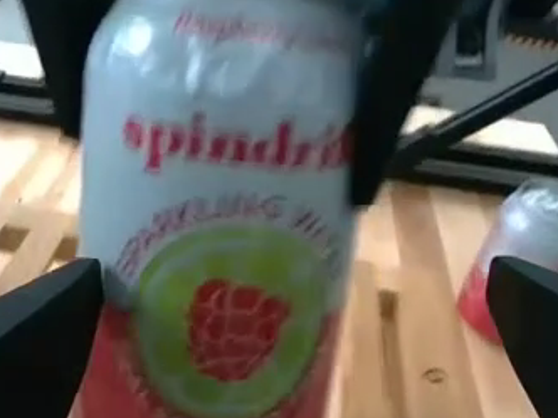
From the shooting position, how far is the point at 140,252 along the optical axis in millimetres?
102

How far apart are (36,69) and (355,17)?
66.3 cm

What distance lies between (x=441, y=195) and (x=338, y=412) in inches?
17.16

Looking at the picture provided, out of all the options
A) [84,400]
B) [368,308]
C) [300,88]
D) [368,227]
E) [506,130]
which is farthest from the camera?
[506,130]

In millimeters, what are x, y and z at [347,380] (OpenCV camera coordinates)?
(24, 60, 195)

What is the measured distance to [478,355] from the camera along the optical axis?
0.43 meters

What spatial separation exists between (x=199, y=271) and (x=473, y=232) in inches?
19.24

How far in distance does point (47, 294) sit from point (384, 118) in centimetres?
6.7

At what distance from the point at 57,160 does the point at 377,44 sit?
0.50m

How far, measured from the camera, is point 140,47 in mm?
97

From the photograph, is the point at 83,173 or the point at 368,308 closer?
the point at 83,173

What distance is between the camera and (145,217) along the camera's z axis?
0.10m

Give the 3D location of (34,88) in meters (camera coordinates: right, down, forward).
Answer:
(-0.285, -0.141, 0.613)

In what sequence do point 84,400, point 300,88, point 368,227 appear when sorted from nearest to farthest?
point 300,88 → point 84,400 → point 368,227

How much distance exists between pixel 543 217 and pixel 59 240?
304 mm

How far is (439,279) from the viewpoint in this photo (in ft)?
1.59

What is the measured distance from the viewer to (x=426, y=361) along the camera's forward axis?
0.21m

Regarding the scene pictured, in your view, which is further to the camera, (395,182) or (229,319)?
(395,182)

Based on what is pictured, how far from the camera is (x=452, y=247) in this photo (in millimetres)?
524

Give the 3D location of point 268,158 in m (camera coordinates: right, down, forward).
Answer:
(-0.002, -0.009, 0.098)

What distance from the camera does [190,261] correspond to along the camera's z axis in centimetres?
10.0

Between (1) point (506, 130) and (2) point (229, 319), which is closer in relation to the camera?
(2) point (229, 319)

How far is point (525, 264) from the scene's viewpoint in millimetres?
103
